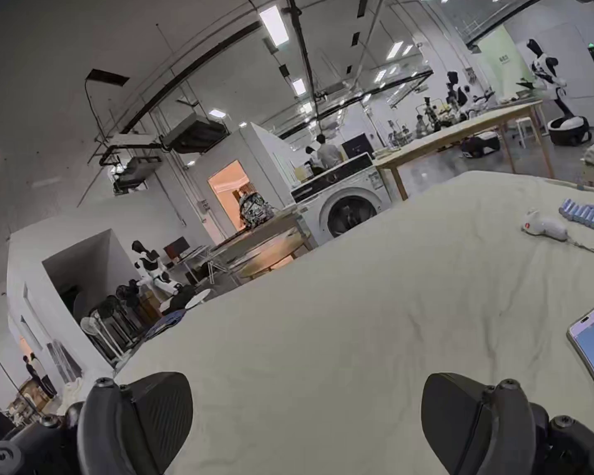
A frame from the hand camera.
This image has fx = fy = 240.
Based on this photo, what's the distance between the surface at (x=455, y=265) and the surface at (x=208, y=279)? Roughly is fine.
Answer:
Close to 5772 mm.
please estimate depth for the surface at (x=328, y=471)
Roughly is fine.
Answer:
195 mm or so.
From the camera's point of view, is the surface at (x=455, y=265) or the surface at (x=208, y=279) farther away?
Answer:
Looks like the surface at (x=208, y=279).
Quick one: depth of the surface at (x=440, y=299)? Roughly is fine.
Answer:
Looks like 379 mm.
